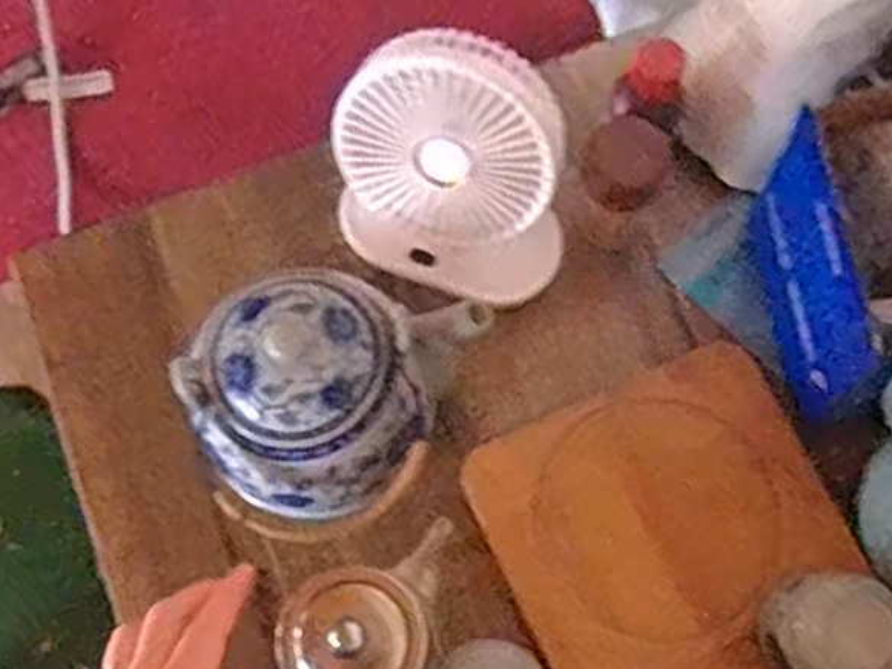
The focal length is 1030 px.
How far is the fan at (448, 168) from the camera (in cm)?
59.8
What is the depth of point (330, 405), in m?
0.533
